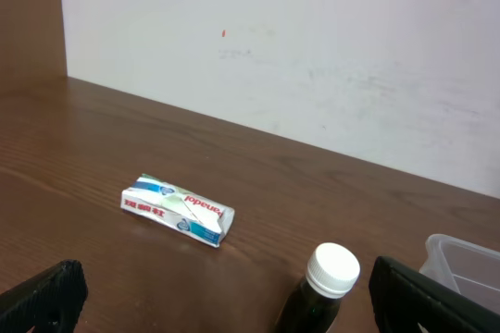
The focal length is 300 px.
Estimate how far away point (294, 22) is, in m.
0.51
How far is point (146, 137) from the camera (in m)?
0.51
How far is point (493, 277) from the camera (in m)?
0.26
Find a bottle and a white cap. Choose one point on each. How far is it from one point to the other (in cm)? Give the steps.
Bottle: at (312, 305), depth: about 19.1 cm
White cap: at (332, 266), depth: about 18.3 cm
Offset in the image plane: about 2.9 cm
Depth offset = 19.1 - 18.3 = 0.8 cm
Total distance = sqrt(offset in the image plane^2 + depth offset^2) = sqrt(2.9^2 + 0.8^2) = 3.0 cm
